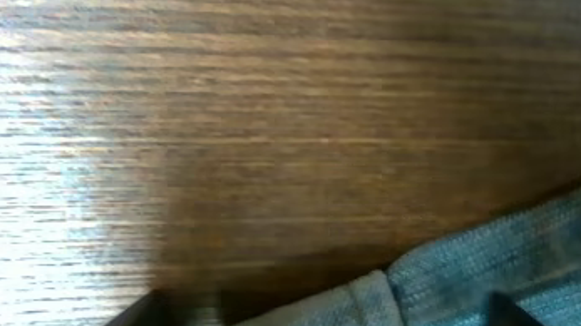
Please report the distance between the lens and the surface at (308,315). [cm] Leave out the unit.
9.5
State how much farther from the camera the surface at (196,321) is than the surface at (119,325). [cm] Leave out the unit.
2.1
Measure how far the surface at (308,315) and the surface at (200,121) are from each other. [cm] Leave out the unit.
3.8
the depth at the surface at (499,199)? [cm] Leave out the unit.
9.6
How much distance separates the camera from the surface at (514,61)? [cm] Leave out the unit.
8.5
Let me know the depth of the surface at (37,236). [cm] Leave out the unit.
9.2
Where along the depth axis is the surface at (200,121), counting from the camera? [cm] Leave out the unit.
8.5
